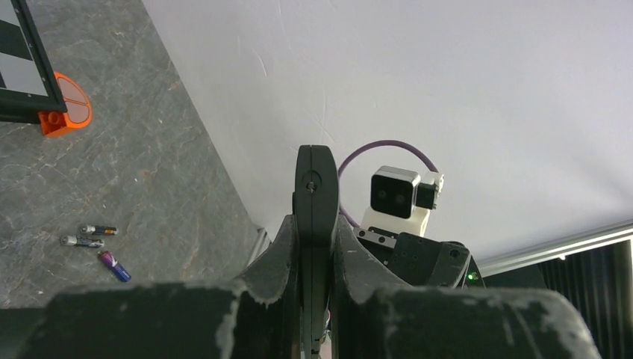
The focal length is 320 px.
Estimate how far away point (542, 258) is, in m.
0.812
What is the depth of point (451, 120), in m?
0.718
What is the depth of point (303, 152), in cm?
10.6
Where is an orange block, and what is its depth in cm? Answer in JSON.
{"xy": [60, 123], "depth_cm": 33.8}
